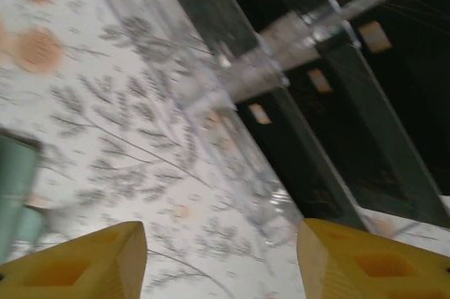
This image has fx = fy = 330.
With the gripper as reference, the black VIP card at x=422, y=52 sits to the right.
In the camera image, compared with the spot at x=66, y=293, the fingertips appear higher.
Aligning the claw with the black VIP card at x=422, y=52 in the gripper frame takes 7.3cm to the right and 4.1cm up.
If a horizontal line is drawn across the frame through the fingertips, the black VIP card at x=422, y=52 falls above it.
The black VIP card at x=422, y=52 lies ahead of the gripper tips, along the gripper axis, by 4.5cm.
